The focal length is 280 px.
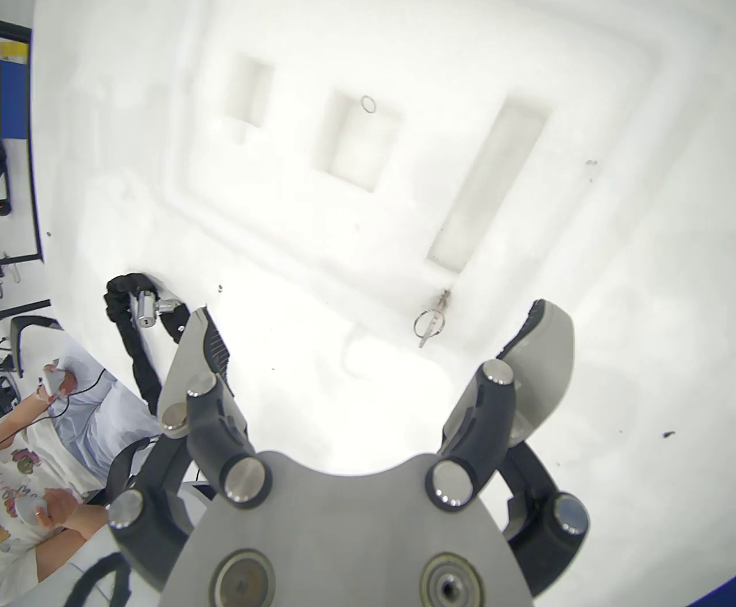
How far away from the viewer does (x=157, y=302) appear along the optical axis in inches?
12.68

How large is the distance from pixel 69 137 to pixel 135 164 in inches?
6.43

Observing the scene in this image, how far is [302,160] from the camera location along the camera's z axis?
194mm

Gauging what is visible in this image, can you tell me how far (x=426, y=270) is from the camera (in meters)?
0.18

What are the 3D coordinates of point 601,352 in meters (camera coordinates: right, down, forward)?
(0.164, 0.041, 0.175)

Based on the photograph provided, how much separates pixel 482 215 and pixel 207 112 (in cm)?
22.1

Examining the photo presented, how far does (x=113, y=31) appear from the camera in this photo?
272 mm

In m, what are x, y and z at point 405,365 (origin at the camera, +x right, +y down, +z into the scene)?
(0.040, 0.065, 0.239)

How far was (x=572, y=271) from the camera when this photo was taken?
0.531 ft

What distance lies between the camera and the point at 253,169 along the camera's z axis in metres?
0.21

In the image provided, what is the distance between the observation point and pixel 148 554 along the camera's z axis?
56 mm

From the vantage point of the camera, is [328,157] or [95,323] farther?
[95,323]

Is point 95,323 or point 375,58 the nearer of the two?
point 375,58

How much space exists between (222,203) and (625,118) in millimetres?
269

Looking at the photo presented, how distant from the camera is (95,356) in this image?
0.49 metres

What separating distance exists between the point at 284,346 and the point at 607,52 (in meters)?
0.32

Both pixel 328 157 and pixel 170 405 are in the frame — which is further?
pixel 328 157
